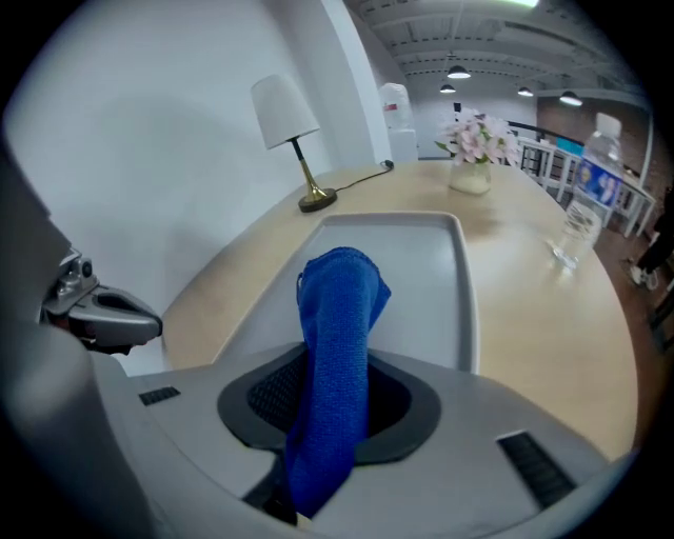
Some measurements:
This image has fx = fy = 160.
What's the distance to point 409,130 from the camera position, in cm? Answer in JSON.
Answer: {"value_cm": 113.9}
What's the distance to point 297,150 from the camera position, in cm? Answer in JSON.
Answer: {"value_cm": 38.4}
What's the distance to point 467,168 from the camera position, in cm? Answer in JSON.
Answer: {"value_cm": 27.3}
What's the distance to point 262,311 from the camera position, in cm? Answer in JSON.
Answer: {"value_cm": 22.1}
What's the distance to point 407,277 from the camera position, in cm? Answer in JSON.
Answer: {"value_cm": 19.2}
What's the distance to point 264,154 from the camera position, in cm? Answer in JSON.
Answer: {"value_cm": 56.3}
